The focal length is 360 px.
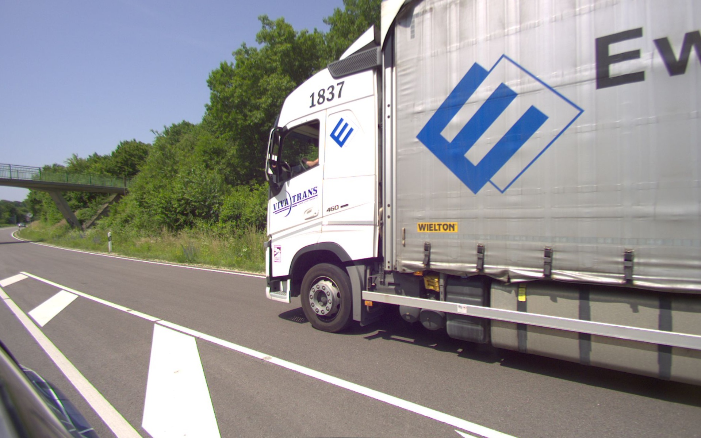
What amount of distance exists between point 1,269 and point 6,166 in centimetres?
2799

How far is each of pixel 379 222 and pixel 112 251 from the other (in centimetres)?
2075

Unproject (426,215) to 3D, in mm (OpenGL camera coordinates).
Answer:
(999, 25, -4445)

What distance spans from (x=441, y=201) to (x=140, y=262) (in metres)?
13.9

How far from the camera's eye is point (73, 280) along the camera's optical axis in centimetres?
973

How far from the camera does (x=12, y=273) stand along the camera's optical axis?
451 inches

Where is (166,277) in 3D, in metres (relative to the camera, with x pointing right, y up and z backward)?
(-4.99, -1.64, -10.18)

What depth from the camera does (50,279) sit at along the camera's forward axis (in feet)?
33.2

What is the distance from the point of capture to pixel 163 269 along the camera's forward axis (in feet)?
39.8

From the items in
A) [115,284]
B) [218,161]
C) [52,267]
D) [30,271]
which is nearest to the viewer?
[115,284]

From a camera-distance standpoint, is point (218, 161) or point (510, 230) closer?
point (510, 230)

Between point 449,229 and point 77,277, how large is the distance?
1089 centimetres

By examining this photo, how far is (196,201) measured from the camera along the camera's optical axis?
24431mm

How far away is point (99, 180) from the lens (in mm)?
46555

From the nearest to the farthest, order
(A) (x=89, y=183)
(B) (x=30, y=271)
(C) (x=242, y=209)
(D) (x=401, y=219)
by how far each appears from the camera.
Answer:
(D) (x=401, y=219) < (B) (x=30, y=271) < (C) (x=242, y=209) < (A) (x=89, y=183)

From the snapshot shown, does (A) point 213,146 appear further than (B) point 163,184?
Yes

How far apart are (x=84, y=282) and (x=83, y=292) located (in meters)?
1.66

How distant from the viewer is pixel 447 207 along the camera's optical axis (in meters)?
3.83

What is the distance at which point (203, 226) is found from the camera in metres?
21.4

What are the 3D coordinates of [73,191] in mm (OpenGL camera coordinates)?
(-29373, 2726, -39341)

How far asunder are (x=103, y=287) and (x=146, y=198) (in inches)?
699

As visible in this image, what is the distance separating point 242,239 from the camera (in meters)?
16.6
